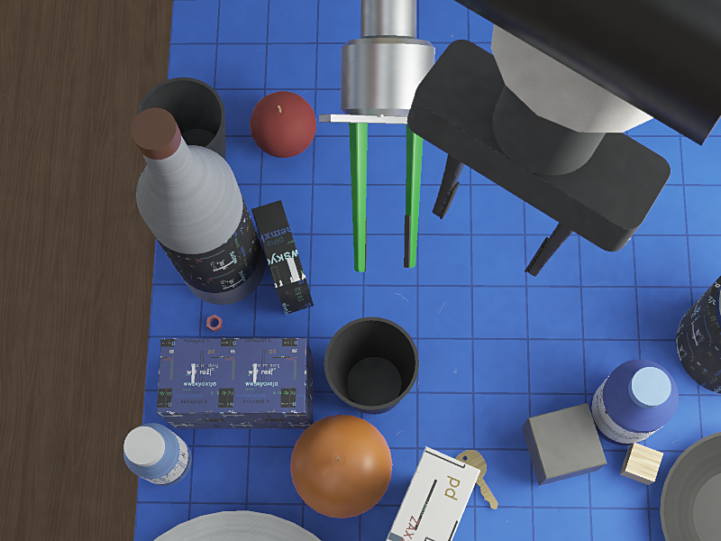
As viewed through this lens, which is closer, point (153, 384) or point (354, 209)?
point (354, 209)

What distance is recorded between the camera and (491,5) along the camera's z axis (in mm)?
404

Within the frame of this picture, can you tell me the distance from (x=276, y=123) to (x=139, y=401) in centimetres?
81.3

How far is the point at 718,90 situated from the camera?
36.8cm

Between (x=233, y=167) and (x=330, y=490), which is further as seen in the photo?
(x=233, y=167)

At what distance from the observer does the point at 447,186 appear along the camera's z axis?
23.90 inches

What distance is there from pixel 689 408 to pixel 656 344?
0.06 meters

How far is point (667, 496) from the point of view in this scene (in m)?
0.93

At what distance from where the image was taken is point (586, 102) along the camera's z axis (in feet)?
1.43

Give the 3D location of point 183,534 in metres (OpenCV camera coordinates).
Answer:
(-0.147, 0.219, 0.935)

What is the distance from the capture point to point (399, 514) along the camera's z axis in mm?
779

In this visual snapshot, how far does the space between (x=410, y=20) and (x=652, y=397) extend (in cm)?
34.0

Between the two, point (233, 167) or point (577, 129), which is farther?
point (233, 167)

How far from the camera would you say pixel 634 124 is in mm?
455

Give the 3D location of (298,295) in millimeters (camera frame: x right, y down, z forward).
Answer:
(-53, 21, 965)

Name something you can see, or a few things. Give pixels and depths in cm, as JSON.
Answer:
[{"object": "box", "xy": [282, 257], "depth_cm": 93.1}]

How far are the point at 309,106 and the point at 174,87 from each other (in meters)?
0.12

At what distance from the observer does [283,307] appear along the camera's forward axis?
3.235 ft
